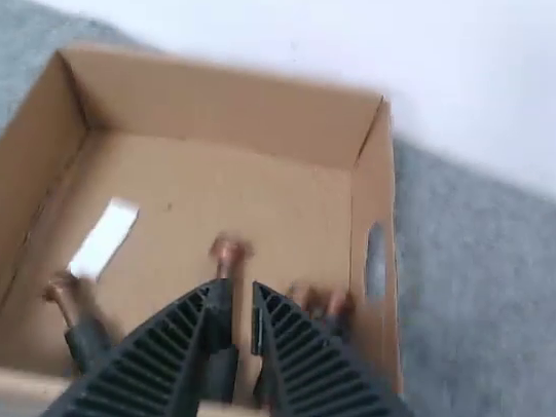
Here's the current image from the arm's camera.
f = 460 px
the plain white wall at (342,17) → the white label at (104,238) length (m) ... 0.199
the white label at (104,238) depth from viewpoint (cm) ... 26.4
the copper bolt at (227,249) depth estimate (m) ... 0.255
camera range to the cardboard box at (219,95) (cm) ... 27.9
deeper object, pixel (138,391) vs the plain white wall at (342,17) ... plain white wall at (342,17)
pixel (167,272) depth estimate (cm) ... 26.0
